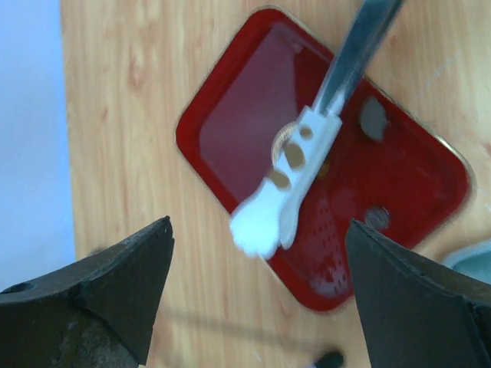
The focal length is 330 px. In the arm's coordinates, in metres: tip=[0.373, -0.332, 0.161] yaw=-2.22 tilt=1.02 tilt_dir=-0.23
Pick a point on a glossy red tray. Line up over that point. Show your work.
Glossy red tray: at (401, 175)
Spot straight below the gripper: (354, 210)
Gap right in the image ≈ 0.035 m
Gap up in the image ≈ 0.028 m
Image right, in the arm's axes = (cos(yaw), sin(yaw)) = (cos(-2.22), sin(-2.22)) = (-0.605, -0.797)
Image up, in the arm's axes = (-sin(yaw), cos(yaw)) = (0.797, -0.605)
Move = gap right × image right + gap up × image up = 0.035 × (-0.605, -0.797) + 0.028 × (0.797, -0.605) = (0.001, -0.045) m
Goal = tip + move = (0.373, -0.332) + (0.001, -0.045) = (0.374, -0.377) m
Length of the move = √(0.001² + (-0.045)²) = 0.045 m
Lined up before moving (within 0.02 m)? 0.045 ≥ 0.02, so no
